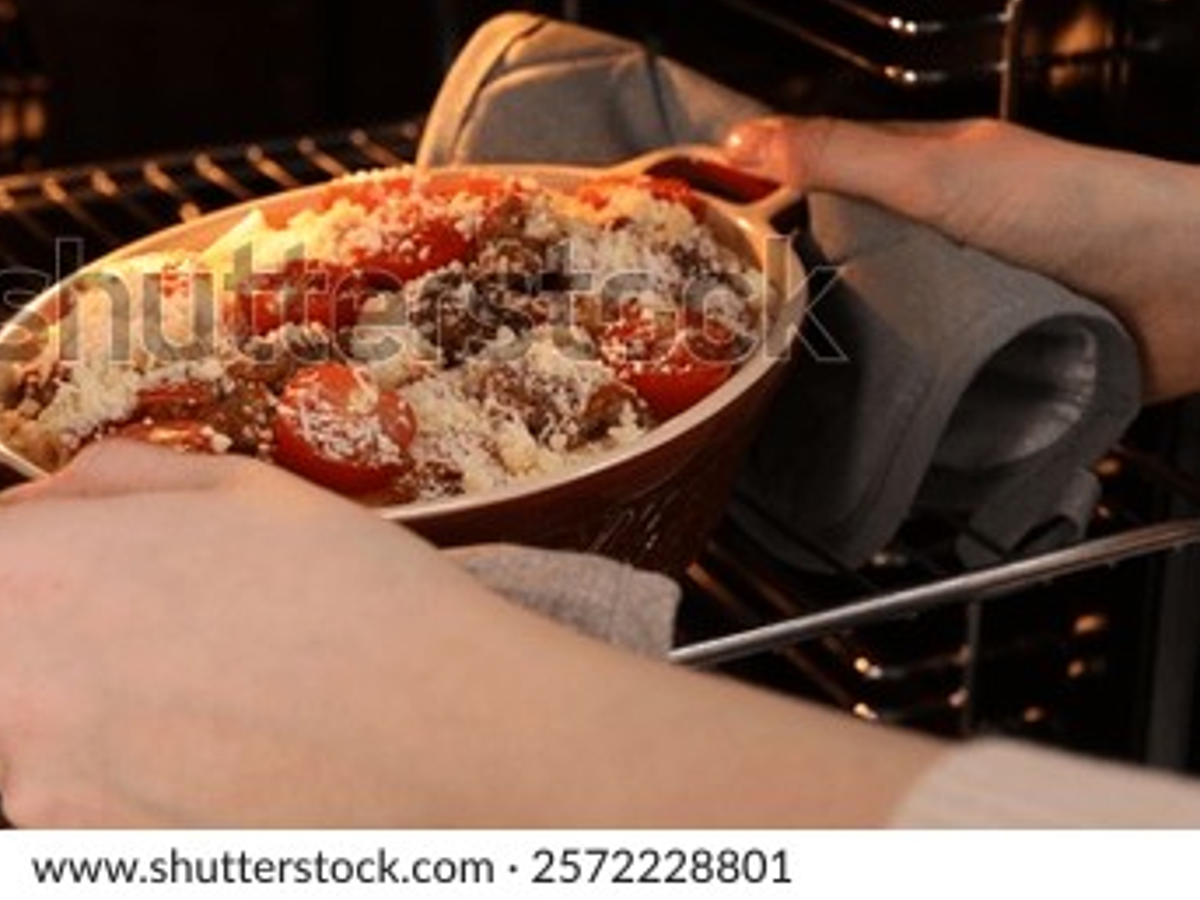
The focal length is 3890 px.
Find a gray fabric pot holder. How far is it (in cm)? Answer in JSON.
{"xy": [869, 344], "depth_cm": 111.2}
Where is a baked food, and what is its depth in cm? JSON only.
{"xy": [404, 330], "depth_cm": 105.4}
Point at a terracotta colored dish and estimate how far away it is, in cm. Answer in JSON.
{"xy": [547, 509], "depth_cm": 98.2}
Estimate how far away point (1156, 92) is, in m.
1.15
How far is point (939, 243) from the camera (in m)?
1.10
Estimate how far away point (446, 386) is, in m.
1.02
